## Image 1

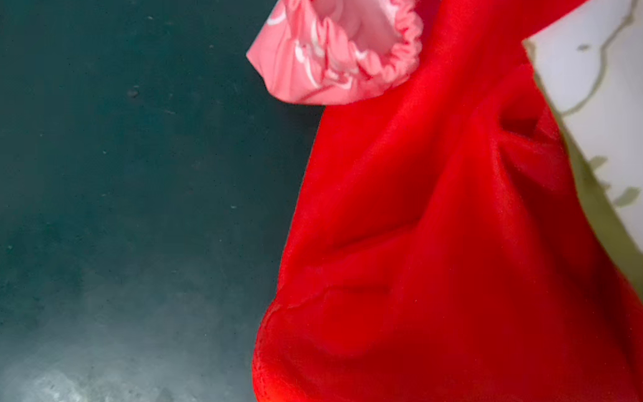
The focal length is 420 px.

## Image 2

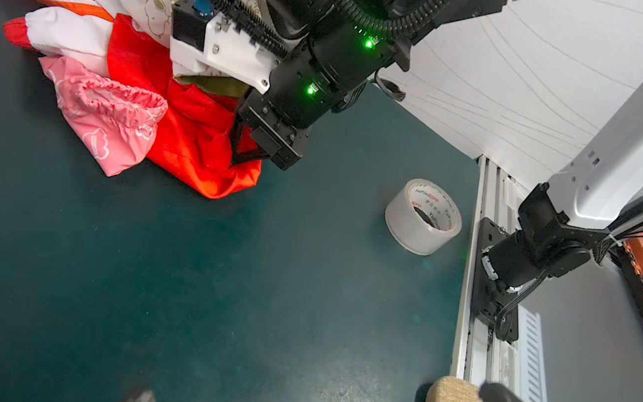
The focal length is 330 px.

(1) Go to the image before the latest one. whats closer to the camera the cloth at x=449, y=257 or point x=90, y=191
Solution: The cloth at x=449, y=257 is closer to the camera.
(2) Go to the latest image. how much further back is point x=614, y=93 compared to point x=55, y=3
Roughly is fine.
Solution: It's 19 cm deeper.
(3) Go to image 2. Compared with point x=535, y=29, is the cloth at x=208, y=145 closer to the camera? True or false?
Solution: True
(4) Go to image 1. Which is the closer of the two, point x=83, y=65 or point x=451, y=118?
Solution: Point x=451, y=118.
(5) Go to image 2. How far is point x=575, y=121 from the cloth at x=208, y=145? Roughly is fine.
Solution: Looks like 64 cm.
